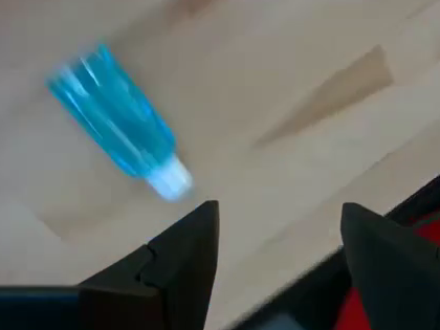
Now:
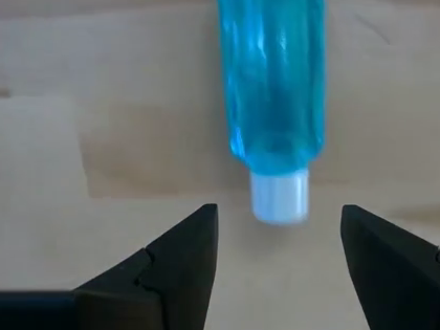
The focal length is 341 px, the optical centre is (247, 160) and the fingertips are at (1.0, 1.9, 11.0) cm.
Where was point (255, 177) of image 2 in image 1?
[149, 179]
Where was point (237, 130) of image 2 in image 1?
[119, 159]
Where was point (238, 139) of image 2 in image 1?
[124, 164]
